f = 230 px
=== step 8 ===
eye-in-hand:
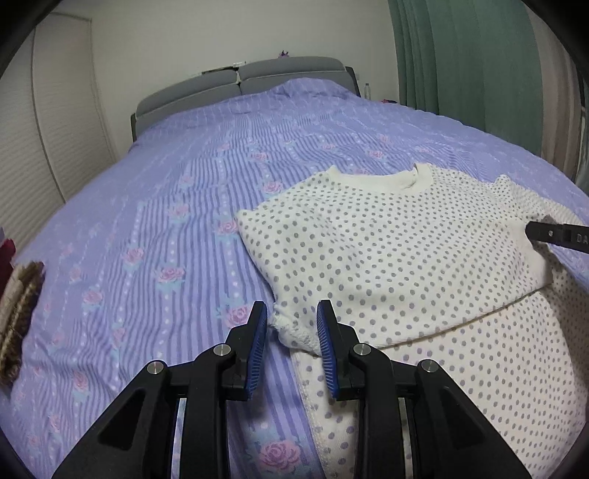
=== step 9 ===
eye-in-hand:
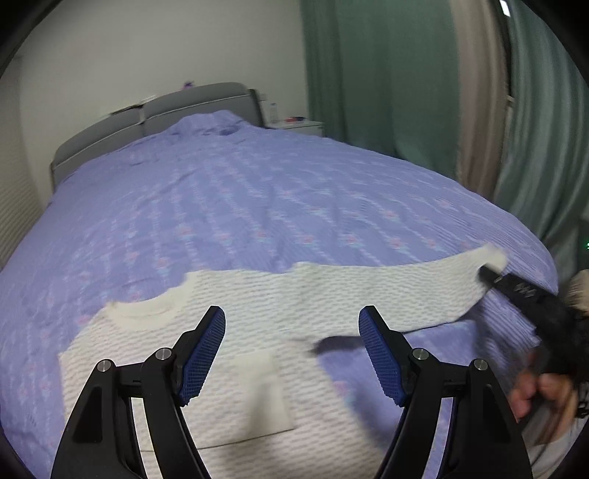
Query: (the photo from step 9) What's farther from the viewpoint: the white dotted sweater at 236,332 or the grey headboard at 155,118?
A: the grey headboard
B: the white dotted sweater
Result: A
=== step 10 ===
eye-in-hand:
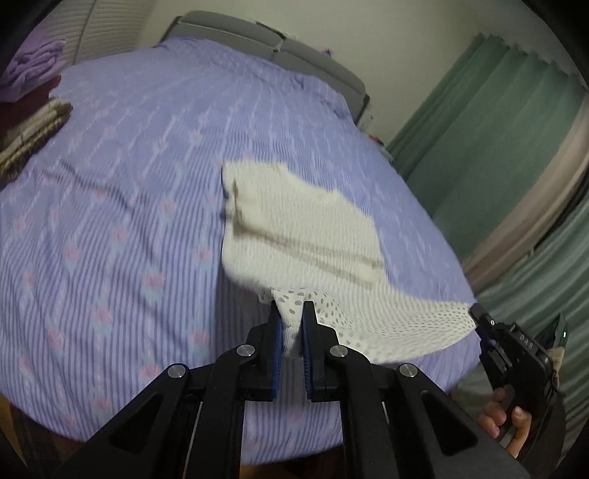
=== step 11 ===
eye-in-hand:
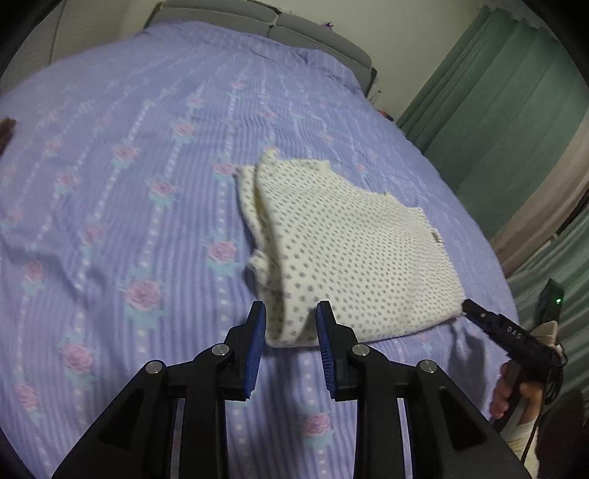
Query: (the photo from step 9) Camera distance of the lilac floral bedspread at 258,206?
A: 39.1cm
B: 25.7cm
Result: A
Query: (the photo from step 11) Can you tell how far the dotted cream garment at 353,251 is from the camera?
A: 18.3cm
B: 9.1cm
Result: A
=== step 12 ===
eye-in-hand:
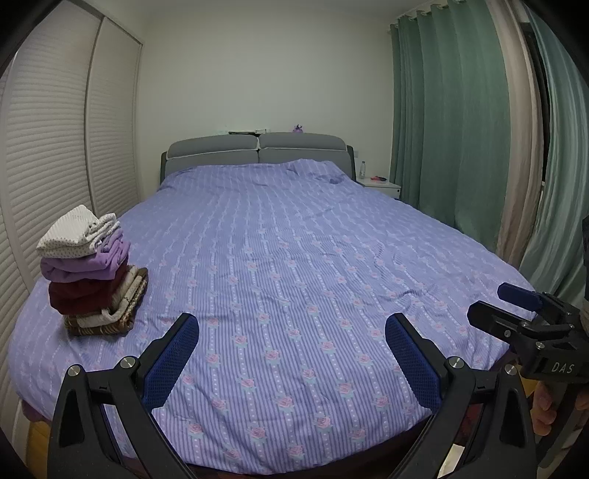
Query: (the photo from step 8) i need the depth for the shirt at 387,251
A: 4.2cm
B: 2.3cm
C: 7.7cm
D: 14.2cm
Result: D
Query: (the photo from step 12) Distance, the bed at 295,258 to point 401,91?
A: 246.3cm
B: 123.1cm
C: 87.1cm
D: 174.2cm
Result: A
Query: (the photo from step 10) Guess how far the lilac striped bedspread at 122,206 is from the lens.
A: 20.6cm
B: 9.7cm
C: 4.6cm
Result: A
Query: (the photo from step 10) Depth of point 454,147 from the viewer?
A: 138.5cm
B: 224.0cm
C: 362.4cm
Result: A
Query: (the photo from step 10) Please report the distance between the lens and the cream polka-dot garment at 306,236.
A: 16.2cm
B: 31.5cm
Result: B
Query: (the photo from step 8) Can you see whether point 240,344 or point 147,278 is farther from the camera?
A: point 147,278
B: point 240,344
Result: A
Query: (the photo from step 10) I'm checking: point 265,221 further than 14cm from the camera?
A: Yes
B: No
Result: A
